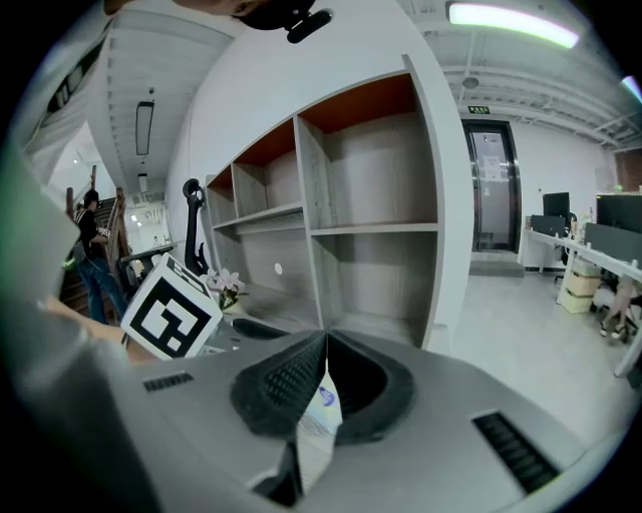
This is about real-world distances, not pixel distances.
The estimated distance from the spot at (414, 308) to the spot at (367, 191) is 33.2 cm.
Along the camera's viewing axis, the spot at (360, 190) is 36.4 cm out.
From where the picture was taken, the spot at (235, 139) is about 57.5 cm away.
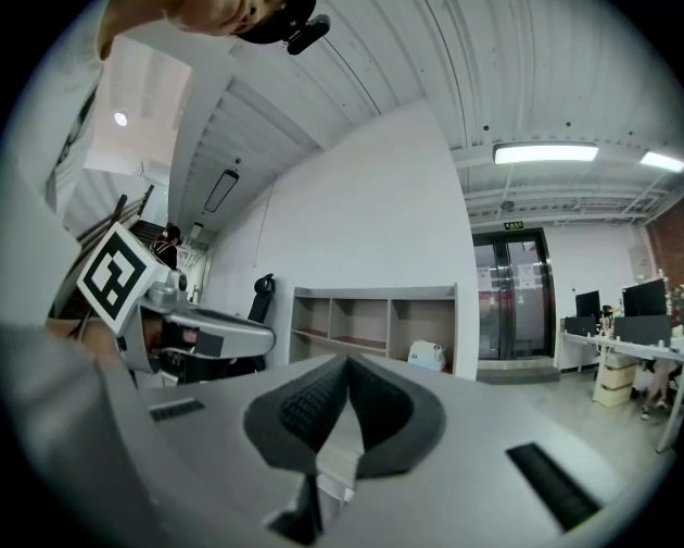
The estimated distance from the spot at (325, 224) to the shelf near (375, 312) is 70.6 cm.
Along the camera's viewing axis, the shelf near (375, 312) is 79.0 cm out.
From where the picture was taken, the spot at (493, 213) is about 207.7 cm away.
